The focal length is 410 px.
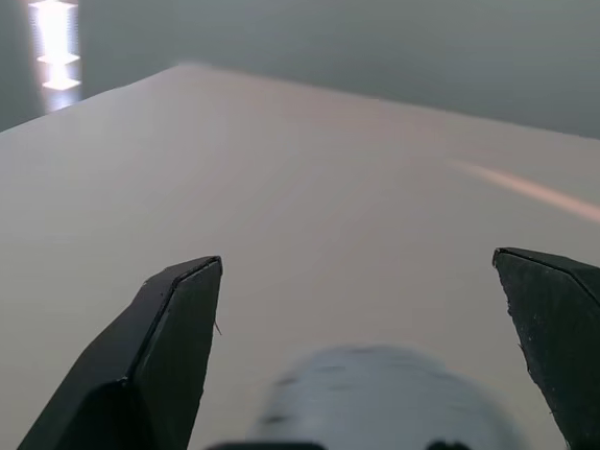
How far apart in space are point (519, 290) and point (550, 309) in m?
0.01

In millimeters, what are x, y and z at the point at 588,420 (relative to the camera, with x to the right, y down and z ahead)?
(50, 34, 69)

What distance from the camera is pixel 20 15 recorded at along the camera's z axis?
87.5 cm

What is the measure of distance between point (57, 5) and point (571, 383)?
106.8 cm

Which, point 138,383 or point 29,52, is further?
point 29,52

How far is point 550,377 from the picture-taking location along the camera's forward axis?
0.264ft

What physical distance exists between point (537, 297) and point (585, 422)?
0.081 feet

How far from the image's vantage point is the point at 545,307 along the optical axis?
83 mm

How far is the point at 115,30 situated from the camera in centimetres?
84.9

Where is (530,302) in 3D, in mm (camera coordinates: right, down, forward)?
(51, 17, 88)

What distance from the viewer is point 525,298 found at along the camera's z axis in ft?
0.30

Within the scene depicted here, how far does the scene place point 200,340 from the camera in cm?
8.7

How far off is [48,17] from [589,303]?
1.08 meters

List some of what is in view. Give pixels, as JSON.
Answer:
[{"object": "blurred housing", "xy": [380, 404]}]

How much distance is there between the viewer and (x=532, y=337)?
87 mm

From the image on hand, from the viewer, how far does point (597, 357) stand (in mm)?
67
